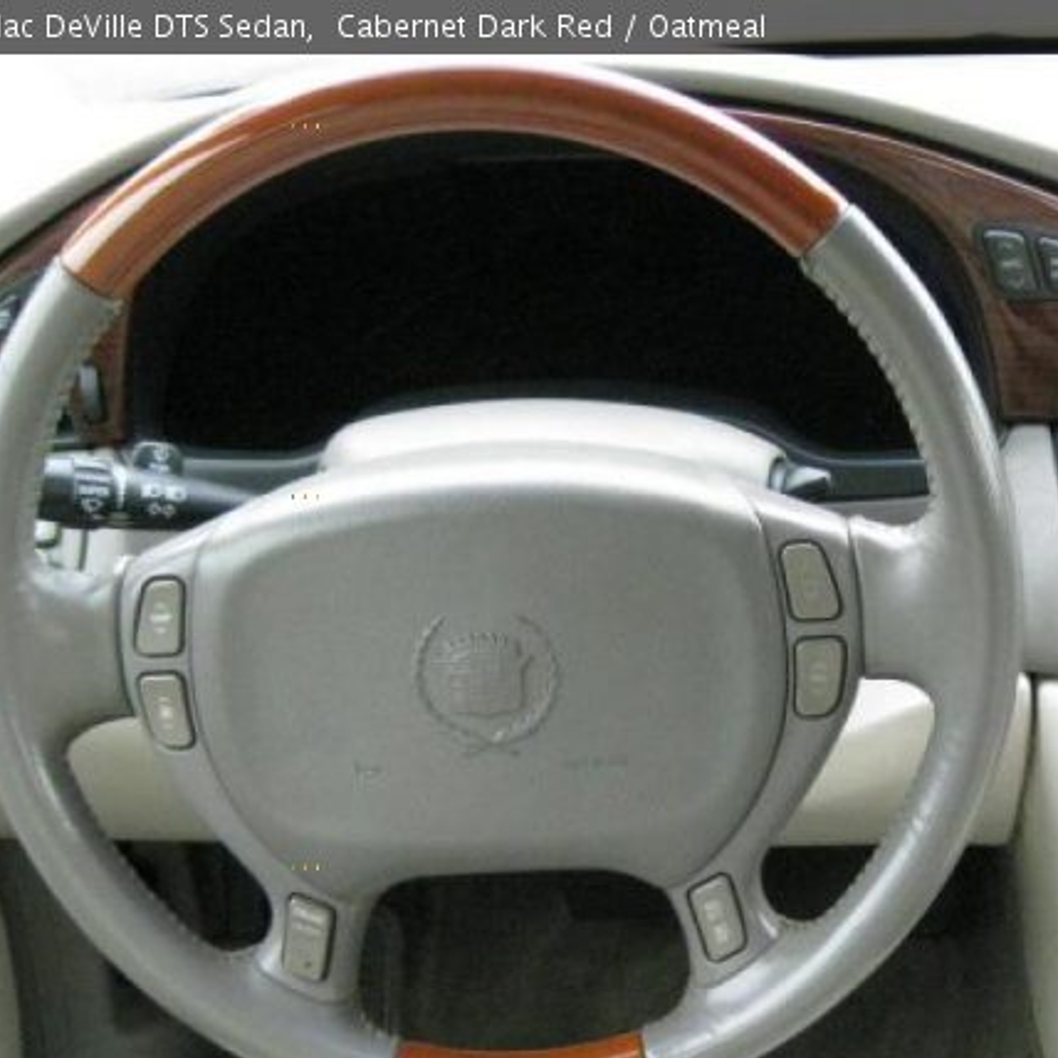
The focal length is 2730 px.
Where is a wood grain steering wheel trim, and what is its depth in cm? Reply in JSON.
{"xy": [446, 110], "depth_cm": 92.4}
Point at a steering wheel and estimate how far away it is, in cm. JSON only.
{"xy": [498, 643], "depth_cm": 102.1}
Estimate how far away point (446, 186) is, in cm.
123.8
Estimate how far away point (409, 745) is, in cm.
104.1
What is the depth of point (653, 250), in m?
1.252
